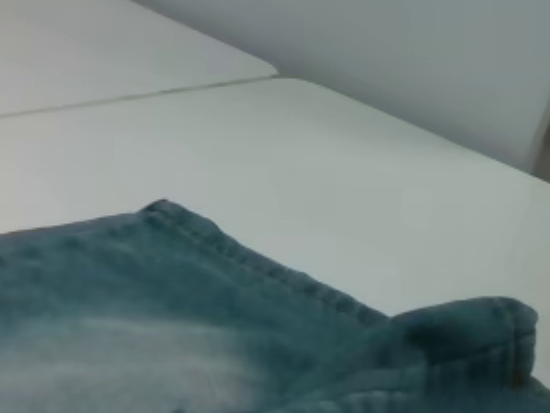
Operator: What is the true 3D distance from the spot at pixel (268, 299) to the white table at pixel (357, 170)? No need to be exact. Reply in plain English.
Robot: The distance is about 255 mm.
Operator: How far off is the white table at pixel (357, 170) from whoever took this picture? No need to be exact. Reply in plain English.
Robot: 784 mm or so.
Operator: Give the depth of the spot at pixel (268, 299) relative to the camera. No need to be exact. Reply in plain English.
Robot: It's 544 mm away.
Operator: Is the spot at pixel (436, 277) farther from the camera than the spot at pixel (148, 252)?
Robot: Yes
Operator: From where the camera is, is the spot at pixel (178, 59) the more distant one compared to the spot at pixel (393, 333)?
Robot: Yes
